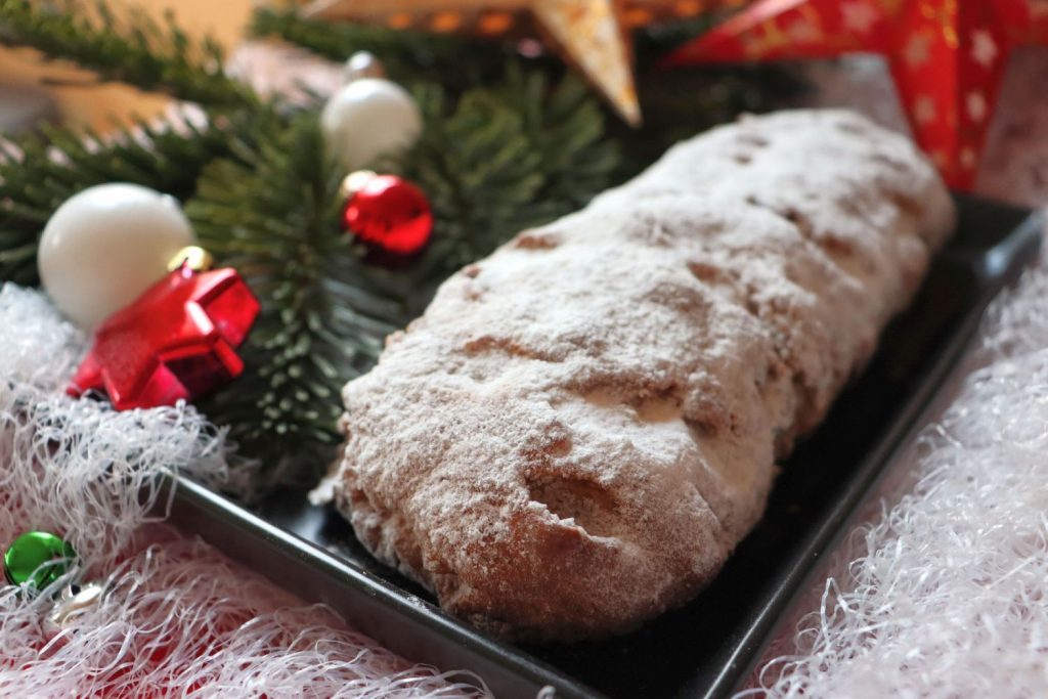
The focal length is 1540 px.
What gripper opening do I need for the baked bread loaf at (636, 374)? A rough figure will do. My estimate is 10 cm.
What gripper opening do I need for the small white ornament at (107, 249)? A rough figure will do. My estimate is 5 cm.
How long is the red faceted ornament at (171, 342) physically? A rough figure will do. That's around 6 cm.
How far does the camera sit from the evergreen sprig at (294, 293)? A rough figure will do. Approximately 48 cm.
